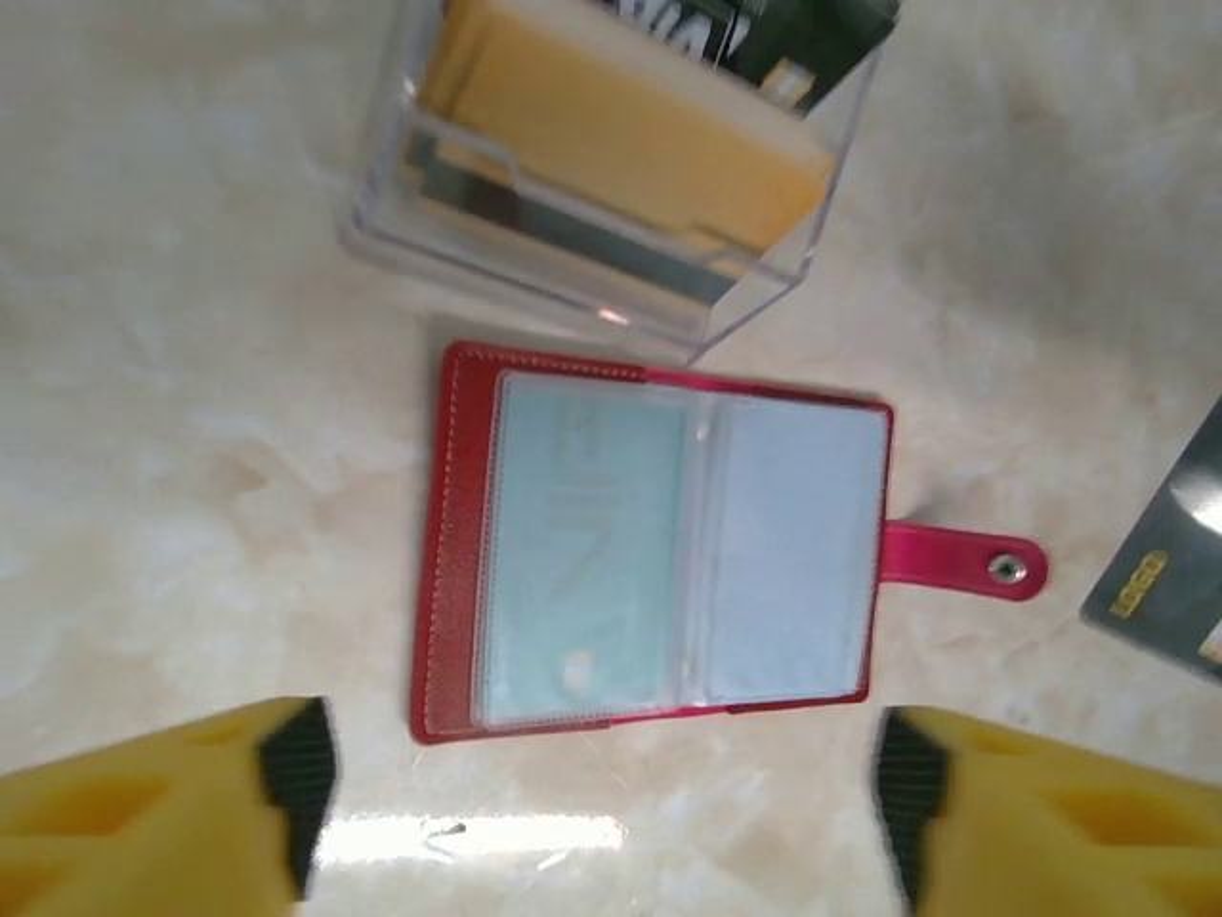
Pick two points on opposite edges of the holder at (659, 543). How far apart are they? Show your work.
Real size ≈ 10.2 cm
Edge pixels: (719, 712), (752, 381)
Apparent size = √((752 - 719)² + (712 - 381)²) = 333 px
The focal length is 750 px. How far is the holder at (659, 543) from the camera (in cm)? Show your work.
Distance = focal length · real size / apparent size = 750 · 10.2 / 333 = 23.0 cm
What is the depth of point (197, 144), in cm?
16.9
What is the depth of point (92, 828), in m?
0.07
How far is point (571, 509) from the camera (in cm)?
20.2
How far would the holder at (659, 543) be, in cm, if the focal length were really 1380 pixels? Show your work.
Distance = focal length · real size / apparent size = 1380 · 10.2 / 333 = 42.3 cm
